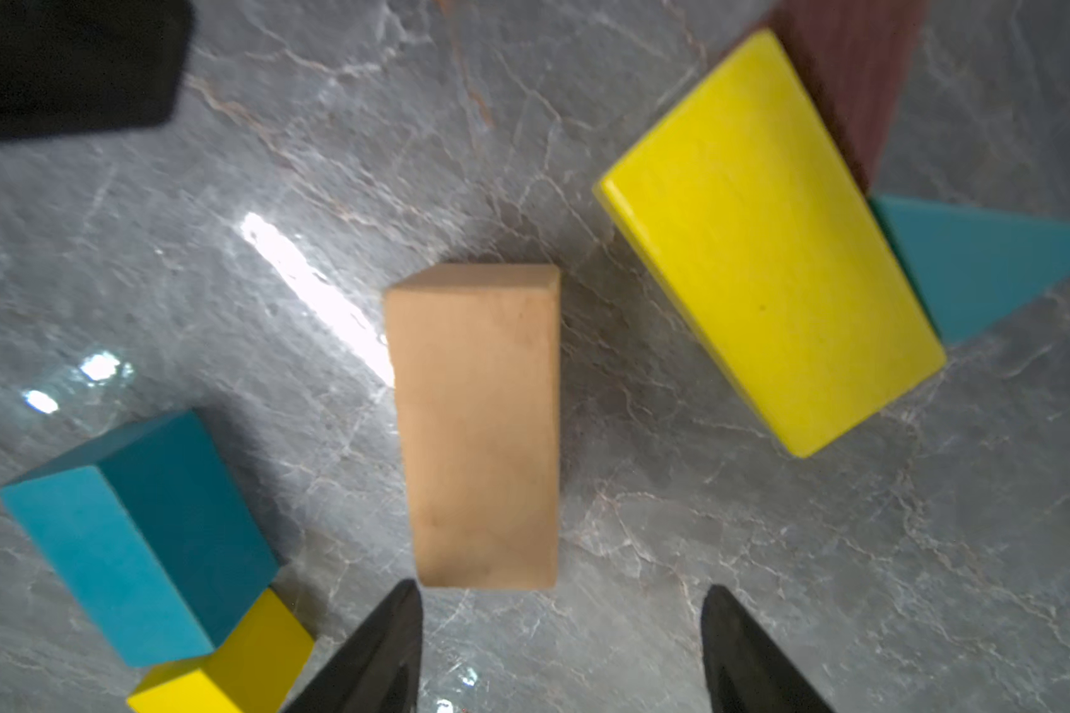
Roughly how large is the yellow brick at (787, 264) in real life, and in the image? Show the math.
Actual size ≈ 5.9 cm
Opposite edges: (677, 104), (883, 405)
Apparent size = √((883 - 677)² + (405 - 104)²) = 365 px
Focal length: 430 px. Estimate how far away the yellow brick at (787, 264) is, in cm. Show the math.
Distance from the camera = focal length · actual size / apparent size = 430 · 5.9 / 365 = 7.0 cm
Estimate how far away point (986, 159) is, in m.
0.09
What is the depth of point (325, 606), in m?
0.13
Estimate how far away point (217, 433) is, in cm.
11.1
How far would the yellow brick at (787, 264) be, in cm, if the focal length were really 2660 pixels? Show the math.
Distance from the camera = focal length · actual size / apparent size = 2660 · 5.9 / 365 = 43.0 cm
